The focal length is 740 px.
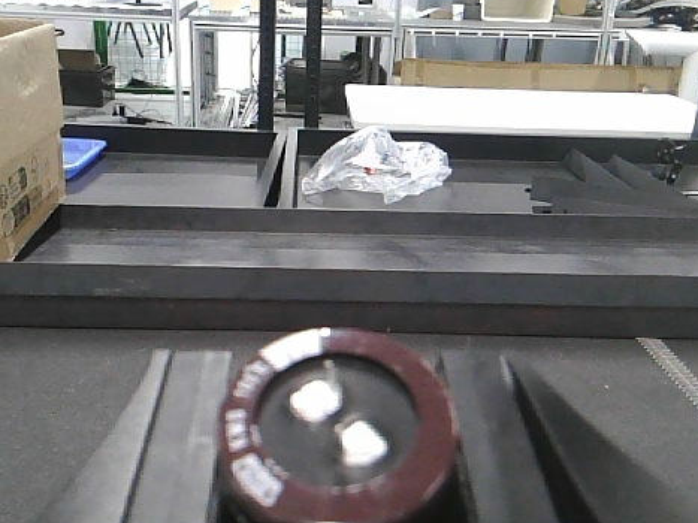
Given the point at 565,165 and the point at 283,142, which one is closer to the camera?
the point at 283,142

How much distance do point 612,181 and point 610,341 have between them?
0.858 m

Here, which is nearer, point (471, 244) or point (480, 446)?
point (480, 446)

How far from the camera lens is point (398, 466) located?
3.18 inches

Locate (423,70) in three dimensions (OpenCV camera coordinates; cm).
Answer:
(33.4, -84.9, 325.0)

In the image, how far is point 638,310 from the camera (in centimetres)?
80.8

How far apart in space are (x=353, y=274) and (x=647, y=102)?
1.776 meters

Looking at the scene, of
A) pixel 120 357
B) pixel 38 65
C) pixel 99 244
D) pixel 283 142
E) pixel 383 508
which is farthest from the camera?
pixel 283 142

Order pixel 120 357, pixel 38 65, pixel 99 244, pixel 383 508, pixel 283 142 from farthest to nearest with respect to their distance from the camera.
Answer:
pixel 283 142 > pixel 99 244 > pixel 38 65 > pixel 120 357 > pixel 383 508

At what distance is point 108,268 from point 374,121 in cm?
122.9

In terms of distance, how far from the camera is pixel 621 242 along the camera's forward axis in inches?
41.78

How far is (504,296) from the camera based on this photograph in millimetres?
789

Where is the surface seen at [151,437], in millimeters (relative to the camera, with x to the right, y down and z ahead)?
(-24, 21, 90)

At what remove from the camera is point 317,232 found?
3.426 ft

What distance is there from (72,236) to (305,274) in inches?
16.33

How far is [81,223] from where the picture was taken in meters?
1.032

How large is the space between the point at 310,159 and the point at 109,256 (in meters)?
0.752

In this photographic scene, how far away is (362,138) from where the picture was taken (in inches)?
60.99

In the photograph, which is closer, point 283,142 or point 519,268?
point 519,268

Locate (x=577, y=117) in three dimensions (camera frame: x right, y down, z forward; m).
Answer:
(0.621, -0.392, 2.003)

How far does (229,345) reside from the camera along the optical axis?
0.758 metres

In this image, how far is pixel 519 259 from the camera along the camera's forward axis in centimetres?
97.3
